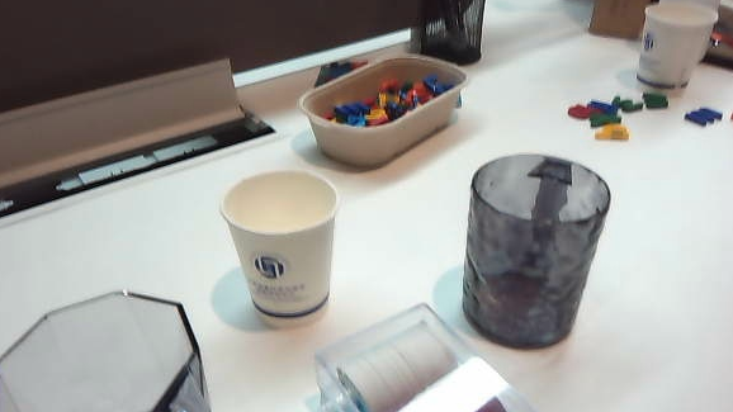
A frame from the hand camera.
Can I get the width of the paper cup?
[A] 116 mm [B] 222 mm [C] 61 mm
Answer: C
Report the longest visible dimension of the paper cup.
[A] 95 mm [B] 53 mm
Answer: A
